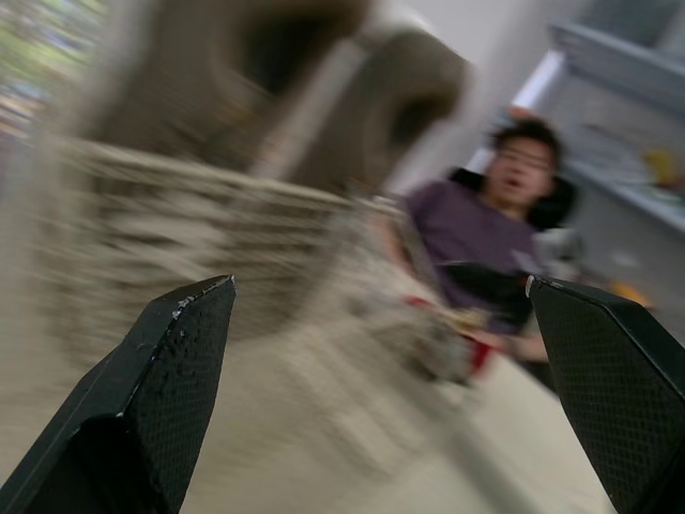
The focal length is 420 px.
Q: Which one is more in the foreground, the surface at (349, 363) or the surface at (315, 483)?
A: the surface at (315, 483)
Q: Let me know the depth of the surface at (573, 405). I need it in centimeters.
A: roughly 8.3 centimetres
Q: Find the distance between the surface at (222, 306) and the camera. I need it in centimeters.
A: roughly 9.5 centimetres
